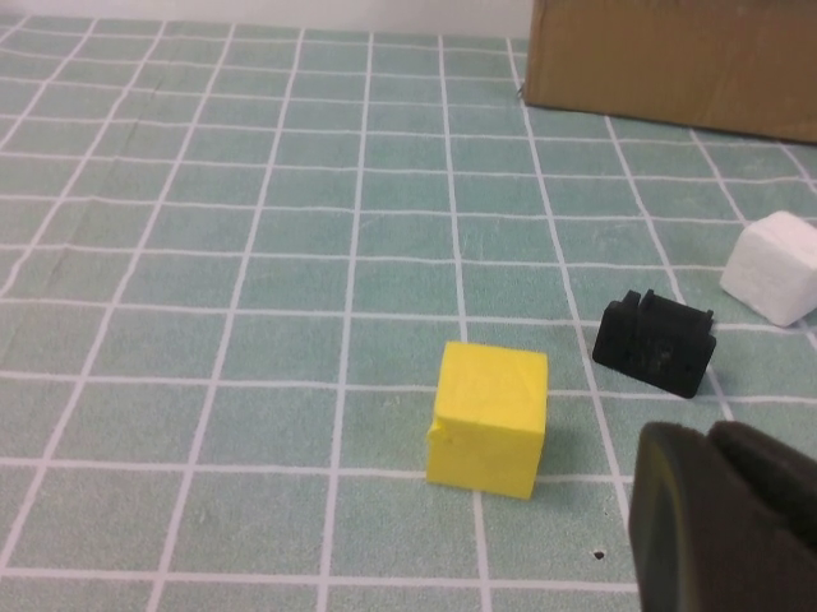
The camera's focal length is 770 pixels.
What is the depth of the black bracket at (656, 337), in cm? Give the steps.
True span ≈ 3.3 cm
Edges: (640, 381), (670, 299)
Span in the image = √((670 - 640)² + (381 - 299)²) = 87 px
Depth = focal length · true span / span in the image = 770 · 3.3 / 87 = 29.2 cm
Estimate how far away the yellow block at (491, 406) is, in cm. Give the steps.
True span ≈ 4.8 cm
Edges: (476, 490), (502, 347)
Span in the image = √((502 - 476)² + (490 - 347)²) = 145 px
Depth = focal length · true span / span in the image = 770 · 4.8 / 145 = 25.5 cm
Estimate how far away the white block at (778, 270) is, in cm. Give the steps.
True span ≈ 4.1 cm
Edges: (752, 308), (810, 224)
Span in the image = √((810 - 752)² + (308 - 224)²) = 102 px
Depth = focal length · true span / span in the image = 770 · 4.1 / 102 = 31.0 cm
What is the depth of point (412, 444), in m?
0.27
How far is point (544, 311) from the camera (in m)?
0.33
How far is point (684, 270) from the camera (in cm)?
35.6
